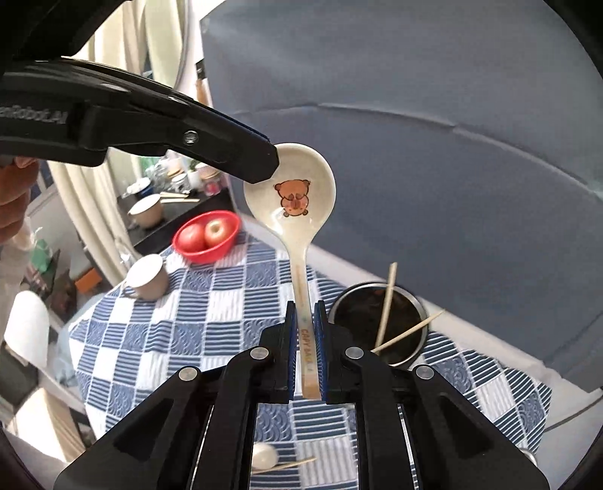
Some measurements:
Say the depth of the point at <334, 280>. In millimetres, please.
470
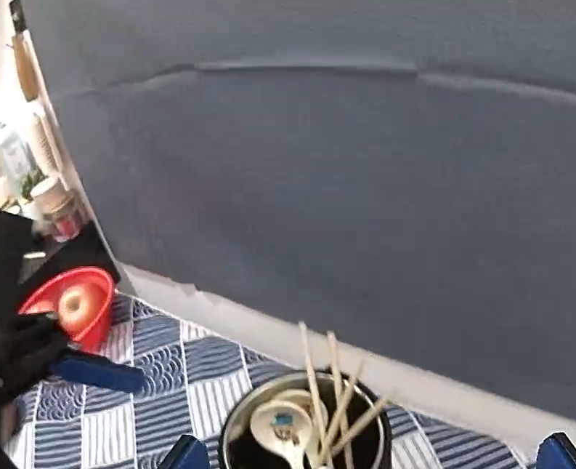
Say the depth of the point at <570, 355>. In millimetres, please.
309
